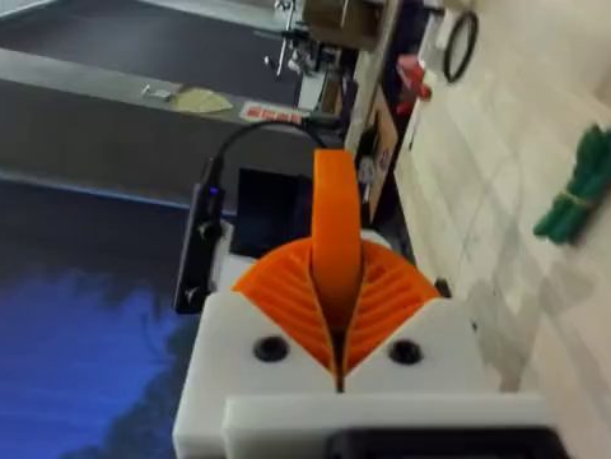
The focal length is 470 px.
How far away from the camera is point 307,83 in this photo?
17.562 ft

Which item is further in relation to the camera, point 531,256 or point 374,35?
point 374,35

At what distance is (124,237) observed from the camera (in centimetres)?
314.8

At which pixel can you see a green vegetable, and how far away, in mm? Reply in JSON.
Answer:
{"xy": [589, 181], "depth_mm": 318}

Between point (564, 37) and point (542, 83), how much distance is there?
4.3cm

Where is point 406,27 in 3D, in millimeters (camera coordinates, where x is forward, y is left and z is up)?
(1945, -430, 857)

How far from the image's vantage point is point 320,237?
178 mm

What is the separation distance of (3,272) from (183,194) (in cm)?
119.7

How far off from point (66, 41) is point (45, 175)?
78.09 inches

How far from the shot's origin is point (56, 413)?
7.462ft

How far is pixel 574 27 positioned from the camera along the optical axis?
403mm

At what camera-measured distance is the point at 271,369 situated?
136 millimetres

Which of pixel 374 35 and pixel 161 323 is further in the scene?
pixel 161 323

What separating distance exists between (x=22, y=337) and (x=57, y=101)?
1.507m

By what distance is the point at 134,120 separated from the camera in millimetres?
3124

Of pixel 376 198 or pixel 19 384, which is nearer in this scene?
pixel 376 198

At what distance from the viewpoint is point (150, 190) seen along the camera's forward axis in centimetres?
341.9

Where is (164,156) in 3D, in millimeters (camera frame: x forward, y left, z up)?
(3263, 969, 507)
